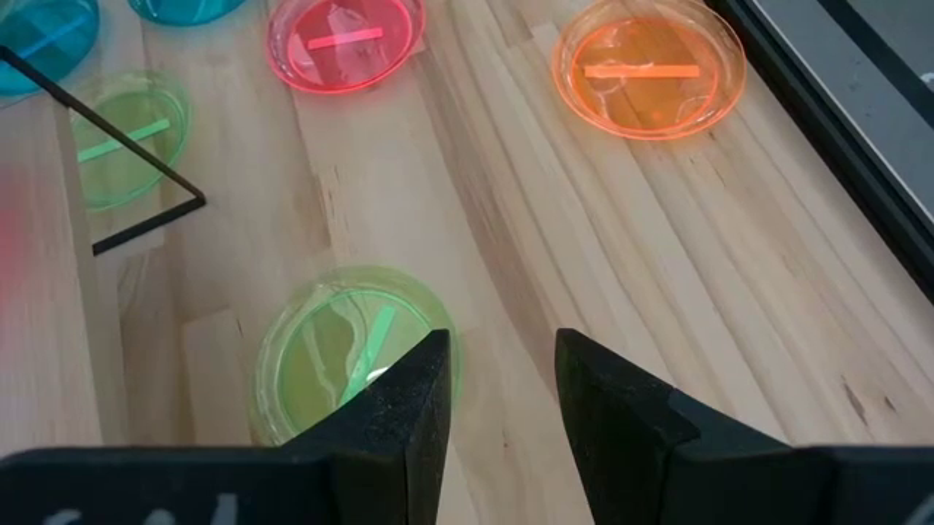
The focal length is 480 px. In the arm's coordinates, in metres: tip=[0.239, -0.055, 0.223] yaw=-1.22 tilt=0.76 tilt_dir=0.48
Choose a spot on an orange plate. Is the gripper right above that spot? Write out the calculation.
Orange plate: pixel (650, 59)
Where the gripper would land: (521, 426)
Gap right in the image ≈ 0.129 m
Gap up in the image ≈ 0.306 m
Image right, in the arm's axes = (cos(yaw), sin(yaw)) = (cos(-1.22), sin(-1.22)) = (0.344, -0.939)
Image up, in the arm's axes = (-sin(yaw), cos(yaw)) = (0.939, 0.344)
Move = gap right × image right + gap up × image up = 0.129 × (0.344, -0.939) + 0.306 × (0.939, 0.344) = (0.332, -0.016) m
Goal = tip + move = (0.239, -0.055) + (0.332, -0.016) = (0.571, -0.071) m
Distance to move = √(0.332² + (-0.016)²) = 0.332 m
Lined up (within 0.02 m)? 0.332 ≥ 0.02, so no
